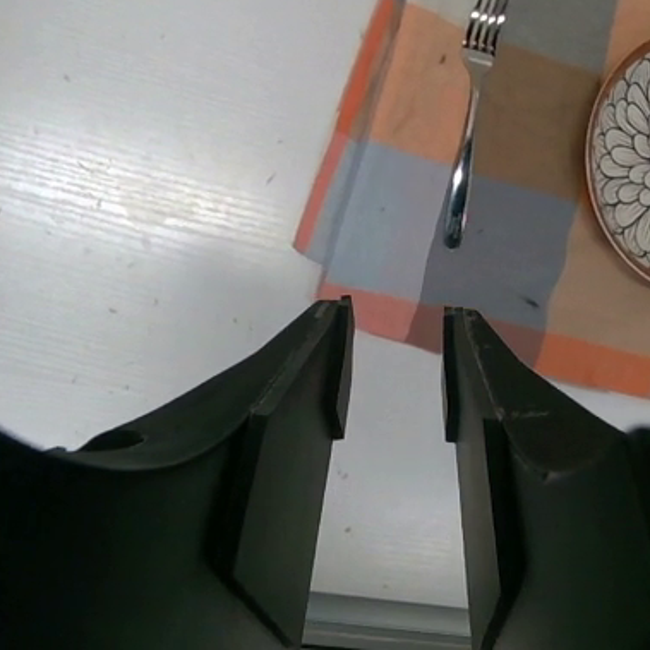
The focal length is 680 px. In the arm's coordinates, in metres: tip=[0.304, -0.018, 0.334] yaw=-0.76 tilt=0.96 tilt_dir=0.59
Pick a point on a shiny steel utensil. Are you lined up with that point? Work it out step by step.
Shiny steel utensil: at (486, 19)
Spot straight below the gripper: (266, 288)
Error right in the picture ≈ 0.152 m
Error up in the picture ≈ 0.198 m
Picture right, in the arm's axes = (cos(yaw), sin(yaw)) = (cos(-0.76), sin(-0.76)) = (0.725, -0.689)
Picture up, in the arm's axes = (-sin(yaw), cos(yaw)) = (0.689, 0.725)
Move = error right * picture right + error up * picture up = 0.152 * (0.725, -0.689) + 0.198 * (0.689, 0.725) = (0.247, 0.039) m
Target = tip + move = (0.304, -0.018) + (0.247, 0.039) = (0.551, 0.021) m
Distance to move = sqrt(0.247^2 + 0.039^2) = 0.250 m
Lined up (within 0.02 m)? 0.250 >= 0.02, so no
